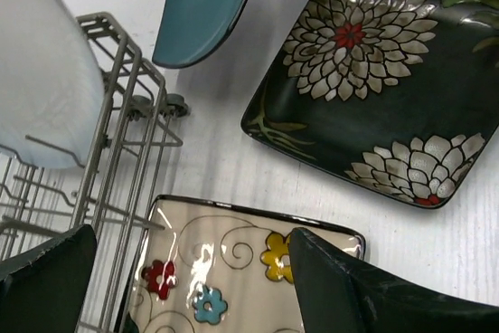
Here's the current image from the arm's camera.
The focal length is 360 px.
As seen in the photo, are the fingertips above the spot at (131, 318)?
yes
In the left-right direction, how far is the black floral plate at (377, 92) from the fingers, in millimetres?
right: 162 mm
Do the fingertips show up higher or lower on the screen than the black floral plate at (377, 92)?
lower
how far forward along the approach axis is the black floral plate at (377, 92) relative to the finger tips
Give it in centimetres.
~19.3 cm
